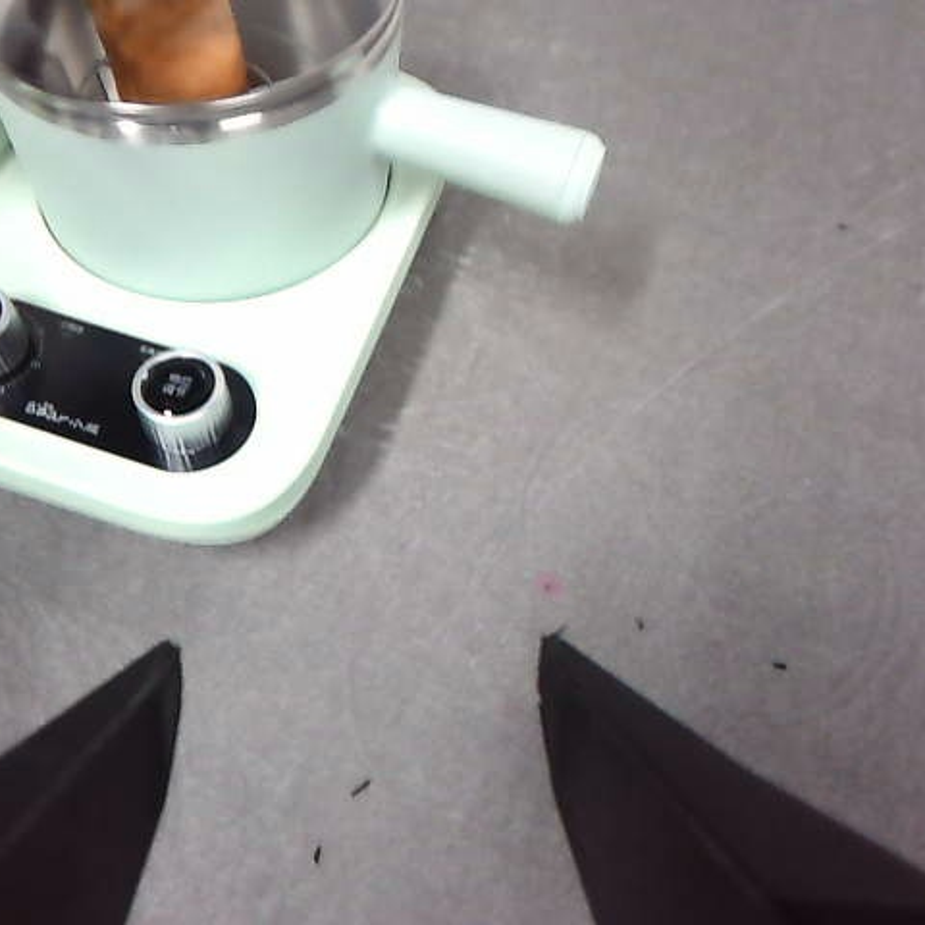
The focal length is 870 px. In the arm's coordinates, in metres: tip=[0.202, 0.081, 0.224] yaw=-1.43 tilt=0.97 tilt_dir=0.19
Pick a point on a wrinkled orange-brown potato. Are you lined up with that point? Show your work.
Wrinkled orange-brown potato: pixel (170, 43)
Where the gripper would land, going straight down: (387, 891)
Error right in the picture ≈ -0.071 m
Error up in the picture ≈ 0.249 m
Picture right, in the arm's axes = (cos(yaw), sin(yaw)) = (cos(-1.43), sin(-1.43)) = (0.140, -0.990)
Picture up, in the arm's axes = (-sin(yaw), cos(yaw)) = (0.990, 0.140)
Move = error right · picture right + error up · picture up = -0.071 · (0.140, -0.990) + 0.249 · (0.990, 0.140) = (0.237, 0.105) m
Goal = tip + move = (0.202, 0.081) + (0.237, 0.105) = (0.439, 0.186) m
Length of the move = √(0.237² + 0.105²) = 0.259 m
Lined up (within 0.02 m)? 0.259 ≥ 0.02, so no
